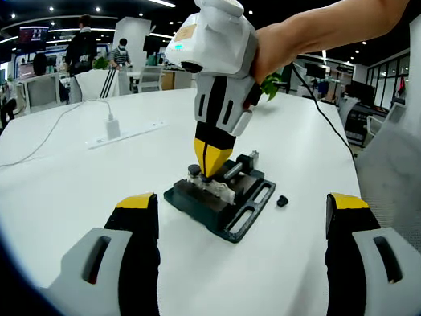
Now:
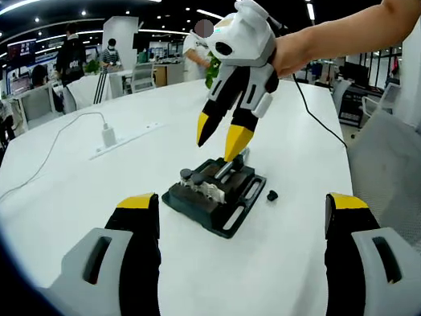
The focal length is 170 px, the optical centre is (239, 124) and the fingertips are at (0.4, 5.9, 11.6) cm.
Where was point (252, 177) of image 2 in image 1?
[261, 181]
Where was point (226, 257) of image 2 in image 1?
[230, 260]
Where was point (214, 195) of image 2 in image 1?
[222, 195]
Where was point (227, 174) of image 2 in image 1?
[236, 176]
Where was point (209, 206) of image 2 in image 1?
[216, 205]
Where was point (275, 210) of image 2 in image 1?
[285, 215]
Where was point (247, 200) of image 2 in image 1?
[256, 204]
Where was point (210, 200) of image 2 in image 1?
[217, 200]
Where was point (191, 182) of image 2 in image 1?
[199, 180]
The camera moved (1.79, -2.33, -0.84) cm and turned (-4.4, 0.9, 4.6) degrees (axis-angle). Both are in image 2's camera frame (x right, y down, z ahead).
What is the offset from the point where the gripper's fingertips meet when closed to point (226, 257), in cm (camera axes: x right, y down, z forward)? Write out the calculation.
In image 1: (230, 260)
Lens distortion: too large to triangulate
Depth by eye ~ 16.9 cm
Right of the camera ~ -1.7 cm
Down from the camera ~ 17.1 cm
From the fingertips = (right, down, depth) - fingertips = (-1.7, 17.1, 16.9) - (0.4, 5.9, 11.6) = (-2.1, 11.2, 5.3) cm
Between the fingers? no
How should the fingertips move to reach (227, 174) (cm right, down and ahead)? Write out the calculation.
In image 1: (236, 176)
Lens distortion: small
Corrected for the turn = (236, 176) rotated by (4.4, -0.9, -4.6) degrees = (237, 162)
Parallax in y = 162 - 174 = -12 px
Pixels from centre = 162 - 124 = 38 px
Depth = (focal length * move down - pixels from centre * move ahead) / parallax = (170 * (-2.33) - 38 * (-0.84)) / (-12) = (-396.1 - (-31.92)) / (-12) = -364.18 / (-12) = 30.3 cm
Right of the camera ~ -2.1 cm
Down from the camera ~ 9.2 cm
From the fingertips = (right, down, depth) - fingertips = (-2.1, 9.2, 30.3) - (0.4, 5.9, 11.6) = (-2.5, 3.3, 18.7) cm
Between the fingers? no
